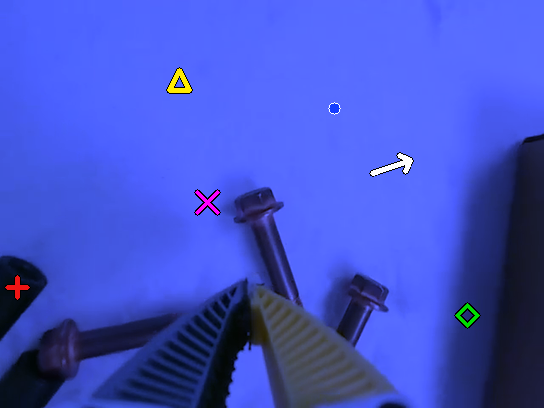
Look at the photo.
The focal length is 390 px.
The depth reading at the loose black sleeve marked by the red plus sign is 12.0 cm.
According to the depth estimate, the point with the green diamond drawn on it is 15.7 cm from the camera.
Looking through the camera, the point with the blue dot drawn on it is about 13.5 cm away.
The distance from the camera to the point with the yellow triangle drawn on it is 12.5 cm.
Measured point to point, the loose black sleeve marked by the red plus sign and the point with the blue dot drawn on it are 11.8 cm apart.
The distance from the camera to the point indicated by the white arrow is 14.3 cm.
